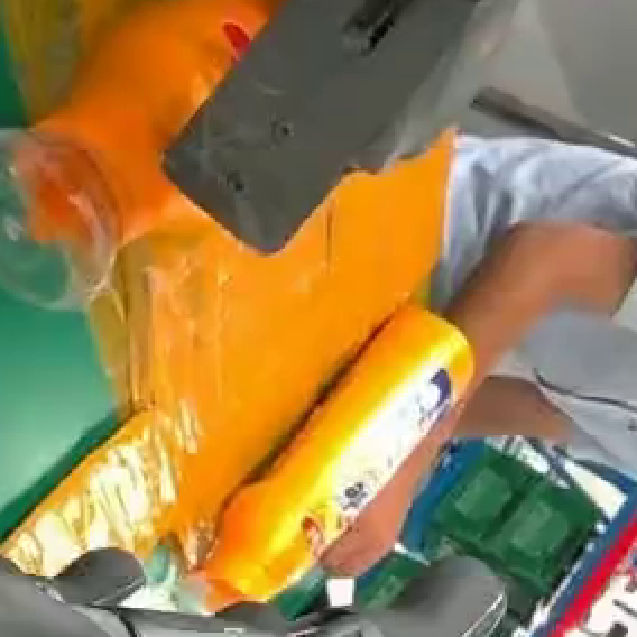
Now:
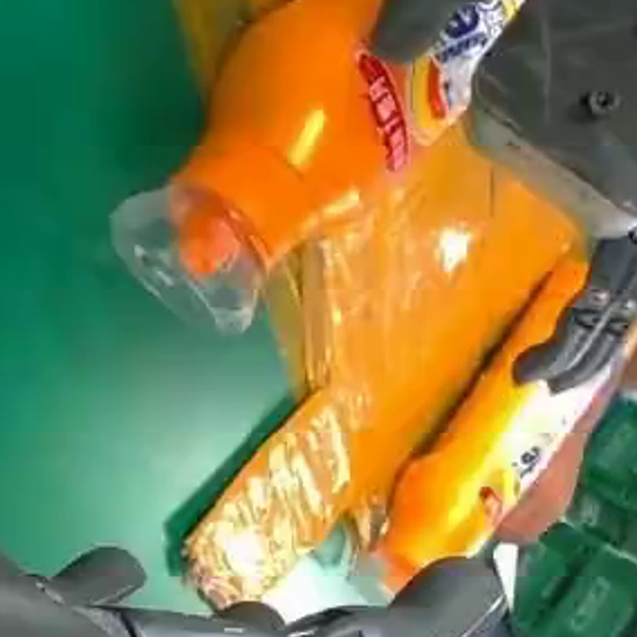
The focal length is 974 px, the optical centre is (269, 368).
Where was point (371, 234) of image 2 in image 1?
[201, 266]
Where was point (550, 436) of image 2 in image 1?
[375, 473]
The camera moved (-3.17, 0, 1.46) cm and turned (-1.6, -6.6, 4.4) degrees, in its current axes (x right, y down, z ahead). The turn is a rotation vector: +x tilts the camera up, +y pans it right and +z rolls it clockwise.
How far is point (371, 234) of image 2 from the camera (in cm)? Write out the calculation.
Same point in image 1: (201, 266)
Lens distortion: small
Without the rotation = (201, 266) rotated by (1.6, 6.6, -4.4) degrees = (305, 240)
Parallax in x = 305 - 371 = -66 px
Pixels from centre = 305 - 269 = 36 px
Depth = (focal length × move right - pixels from centre × move ahead) / parallax = (974 × (-3.17) - 36 × 1.46) / (-66) = (-3087.58 - 52.56) / (-66) = -3140.14 / (-66) = 47.6 cm
